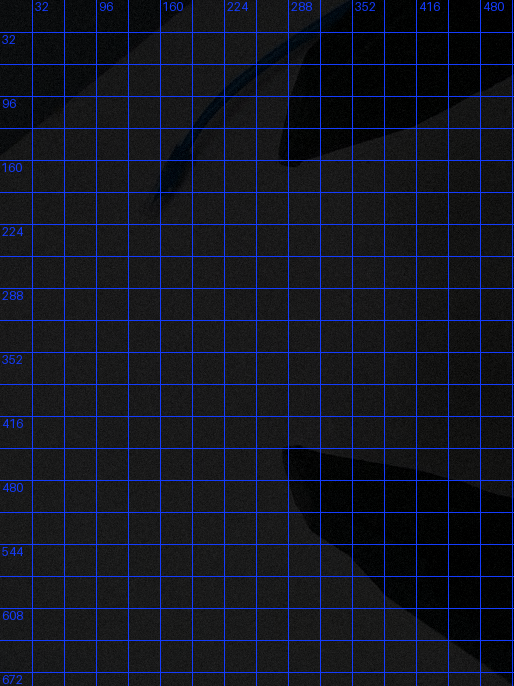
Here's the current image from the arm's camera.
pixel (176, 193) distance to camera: 23 centimetres
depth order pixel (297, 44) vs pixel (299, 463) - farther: Pixel (297, 44)
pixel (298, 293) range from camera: 16 centimetres
